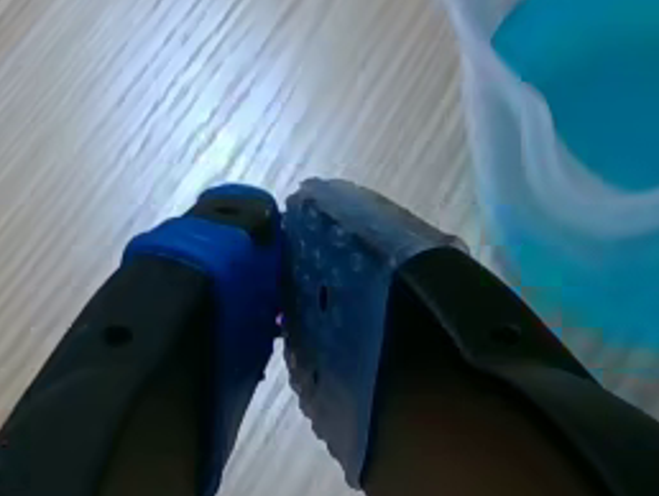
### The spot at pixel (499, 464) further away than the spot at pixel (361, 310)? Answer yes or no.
No.

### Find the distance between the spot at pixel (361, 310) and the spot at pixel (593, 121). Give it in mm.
119 millimeters.

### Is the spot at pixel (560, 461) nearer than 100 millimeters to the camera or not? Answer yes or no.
Yes.

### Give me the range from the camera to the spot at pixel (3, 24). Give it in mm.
258 millimeters.

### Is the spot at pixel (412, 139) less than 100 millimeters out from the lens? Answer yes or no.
No.

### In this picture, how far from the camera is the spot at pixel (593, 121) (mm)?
211 millimeters.

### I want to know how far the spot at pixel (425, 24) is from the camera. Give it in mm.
244 millimeters.

